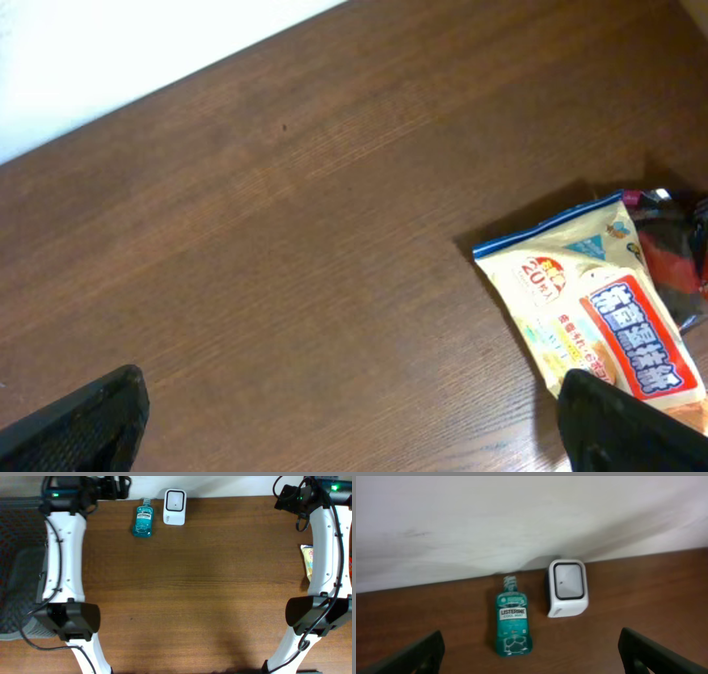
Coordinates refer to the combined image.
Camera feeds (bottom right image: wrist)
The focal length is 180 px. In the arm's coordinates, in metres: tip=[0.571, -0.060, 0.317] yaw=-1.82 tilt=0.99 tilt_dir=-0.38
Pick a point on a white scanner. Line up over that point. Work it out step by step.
White scanner: at (568, 587)
Going straight down, the gripper lands at: (501, 666)
Offset right in the image ≈ 0.132 m
Offset up in the image ≈ 0.161 m
Image right, in the arm's axes = (cos(yaw), sin(yaw)) = (cos(-1.82), sin(-1.82)) = (-0.247, -0.969)
Image up, in the arm's axes = (-sin(yaw), cos(yaw)) = (0.969, -0.247)
Move = offset right · image right + offset up · image up = 0.132 · (-0.247, -0.969) + 0.161 · (0.969, -0.247) = (0.123, -0.168) m
New position = tip + move = (0.571, -0.060) + (0.123, -0.168) = (0.694, -0.228) m
Distance to move = √(0.123² + (-0.168)²) = 0.208 m
Lined up before the move (within 0.02 m)? 0.208 ≥ 0.02, so no
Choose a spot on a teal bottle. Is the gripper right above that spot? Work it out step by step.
Teal bottle: at (512, 623)
Going straight down, the gripper lands at: (501, 666)
Offset right in the image ≈ 0.013 m
Offset up in the image ≈ 0.081 m
Image right, in the arm's axes = (cos(yaw), sin(yaw)) = (cos(-1.82), sin(-1.82)) = (-0.247, -0.969)
Image up, in the arm's axes = (-sin(yaw), cos(yaw)) = (0.969, -0.247)
Move = offset right · image right + offset up · image up = 0.013 · (-0.247, -0.969) + 0.081 · (0.969, -0.247) = (0.075, -0.033) m
New position = tip + move = (0.571, -0.060) + (0.075, -0.033) = (0.646, -0.093) m
Distance to move = √(0.075² + (-0.033)²) = 0.082 m
Lined up (within 0.02 m)? 0.082 ≥ 0.02, so no
